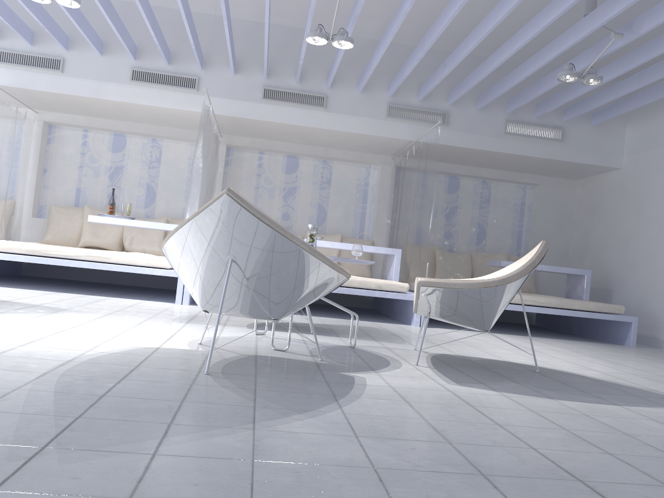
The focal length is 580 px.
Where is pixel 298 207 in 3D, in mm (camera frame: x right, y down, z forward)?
(-438, -540, 7538)

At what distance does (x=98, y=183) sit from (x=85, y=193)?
205 millimetres

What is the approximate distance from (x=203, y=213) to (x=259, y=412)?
0.93 m

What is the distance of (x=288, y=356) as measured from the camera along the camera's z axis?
2.94 metres

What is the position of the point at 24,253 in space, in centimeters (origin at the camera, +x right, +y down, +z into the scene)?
(-270, 4, 505)

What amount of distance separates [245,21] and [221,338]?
14.0 ft

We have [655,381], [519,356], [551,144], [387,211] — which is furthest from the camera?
[387,211]

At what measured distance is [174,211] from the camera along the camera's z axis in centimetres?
734

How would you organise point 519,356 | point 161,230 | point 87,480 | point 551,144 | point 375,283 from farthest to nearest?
point 551,144 → point 161,230 → point 375,283 → point 519,356 → point 87,480

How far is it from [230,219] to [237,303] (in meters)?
0.41

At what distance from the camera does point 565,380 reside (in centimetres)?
308

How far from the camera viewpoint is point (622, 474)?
1551 millimetres

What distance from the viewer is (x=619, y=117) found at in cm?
683

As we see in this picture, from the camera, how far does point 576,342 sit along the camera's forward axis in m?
5.61

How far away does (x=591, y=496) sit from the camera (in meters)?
1.36

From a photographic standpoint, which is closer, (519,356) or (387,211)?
(519,356)

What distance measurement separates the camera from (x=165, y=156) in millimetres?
7339

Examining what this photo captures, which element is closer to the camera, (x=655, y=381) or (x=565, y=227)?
(x=655, y=381)

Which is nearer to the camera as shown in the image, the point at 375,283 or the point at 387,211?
the point at 375,283

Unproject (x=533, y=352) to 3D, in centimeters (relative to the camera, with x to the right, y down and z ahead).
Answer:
(116, 60, 331)

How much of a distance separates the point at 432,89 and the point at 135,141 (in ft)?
12.4

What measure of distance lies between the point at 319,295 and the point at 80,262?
3.23 meters

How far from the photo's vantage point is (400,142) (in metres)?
6.66
